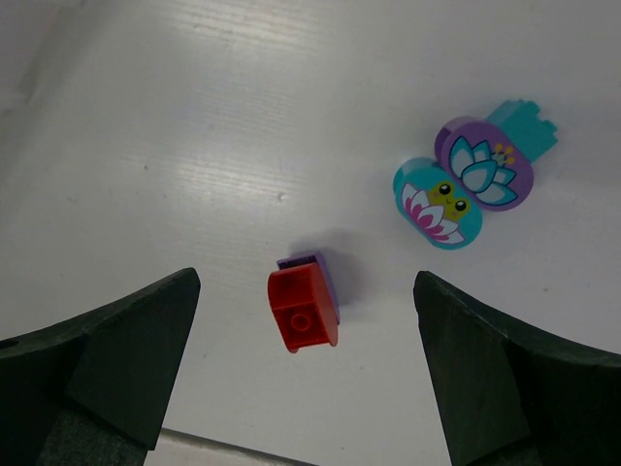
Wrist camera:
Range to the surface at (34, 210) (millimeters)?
320
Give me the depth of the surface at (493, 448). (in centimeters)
8.2
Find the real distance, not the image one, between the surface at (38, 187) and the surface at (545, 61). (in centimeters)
38.6
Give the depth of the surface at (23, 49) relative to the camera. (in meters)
0.254
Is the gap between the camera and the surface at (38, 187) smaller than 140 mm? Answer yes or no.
No.
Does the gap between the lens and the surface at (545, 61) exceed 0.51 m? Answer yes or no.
No.
